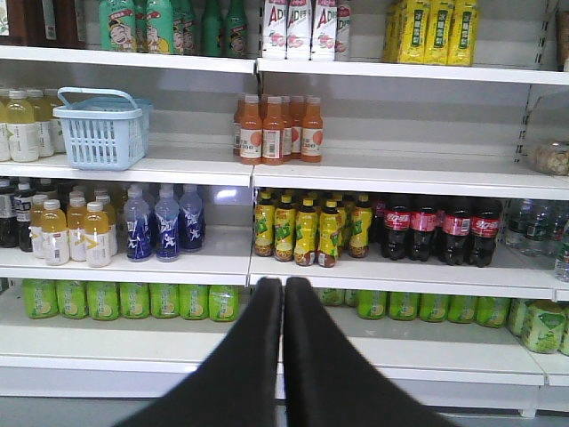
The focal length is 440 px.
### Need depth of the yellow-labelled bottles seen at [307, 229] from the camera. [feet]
4.2 feet.

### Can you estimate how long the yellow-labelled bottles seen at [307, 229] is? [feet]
0.7 feet.

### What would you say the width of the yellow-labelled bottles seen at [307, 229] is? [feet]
0.2 feet.

